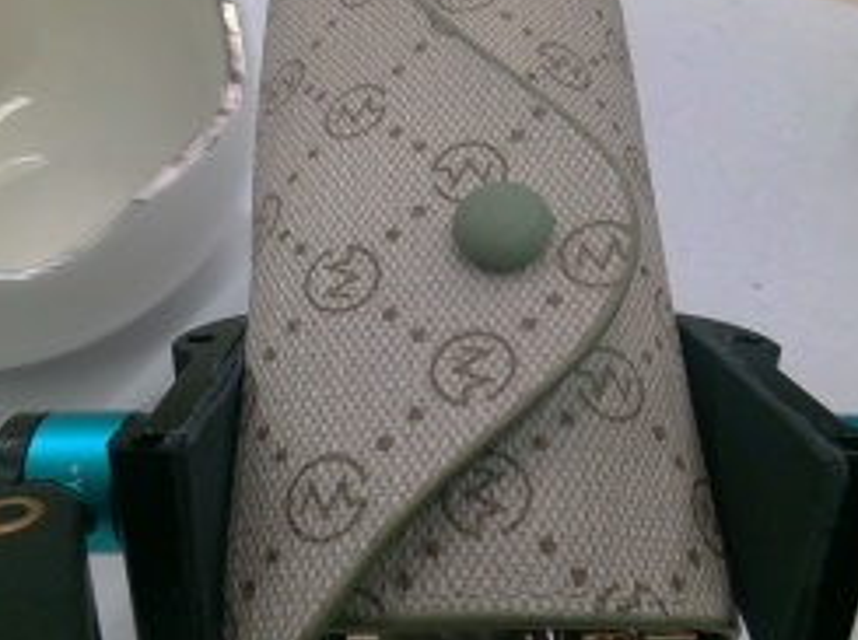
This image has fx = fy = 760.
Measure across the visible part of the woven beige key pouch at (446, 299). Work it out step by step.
Actual span ≈ 4.6 cm
Opposite edges: (250, 324), (663, 272)
Apparent span = √((663 − 250)² + (324 − 272)²) = 416 px
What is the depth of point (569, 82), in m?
0.093
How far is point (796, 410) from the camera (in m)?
0.075
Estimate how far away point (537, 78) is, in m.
0.091
